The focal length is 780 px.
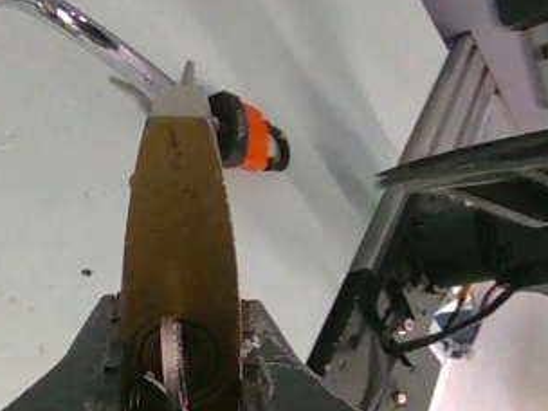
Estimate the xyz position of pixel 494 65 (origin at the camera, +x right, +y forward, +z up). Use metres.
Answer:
(0.240, 0.882, 0.153)

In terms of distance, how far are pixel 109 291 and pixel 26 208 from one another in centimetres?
6.4

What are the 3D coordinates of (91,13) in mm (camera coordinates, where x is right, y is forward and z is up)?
(-106, 441, 111)

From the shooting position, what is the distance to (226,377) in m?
0.10

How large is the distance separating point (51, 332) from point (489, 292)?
462mm

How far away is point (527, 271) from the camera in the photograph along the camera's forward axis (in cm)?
58.0

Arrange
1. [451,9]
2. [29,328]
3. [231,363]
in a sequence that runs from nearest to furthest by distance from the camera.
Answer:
1. [231,363]
2. [29,328]
3. [451,9]

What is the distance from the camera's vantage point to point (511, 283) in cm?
59.2

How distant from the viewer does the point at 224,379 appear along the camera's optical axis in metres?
0.10

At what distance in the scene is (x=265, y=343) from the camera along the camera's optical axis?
0.375 feet

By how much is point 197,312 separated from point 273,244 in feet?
1.37

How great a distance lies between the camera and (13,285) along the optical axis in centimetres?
36.2

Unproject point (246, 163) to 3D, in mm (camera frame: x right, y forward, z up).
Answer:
(-19, 493, 27)

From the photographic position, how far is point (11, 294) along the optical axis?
1.179 ft

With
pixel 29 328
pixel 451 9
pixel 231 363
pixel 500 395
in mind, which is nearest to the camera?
pixel 231 363

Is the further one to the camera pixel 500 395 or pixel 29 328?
pixel 500 395

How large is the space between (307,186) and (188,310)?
0.47 metres

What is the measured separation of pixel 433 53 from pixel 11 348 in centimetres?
56.6

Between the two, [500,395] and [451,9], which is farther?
[451,9]

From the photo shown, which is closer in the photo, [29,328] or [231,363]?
[231,363]

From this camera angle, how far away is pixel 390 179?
22.3 centimetres

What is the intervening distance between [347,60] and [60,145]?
32.1cm

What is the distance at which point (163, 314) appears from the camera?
107 millimetres
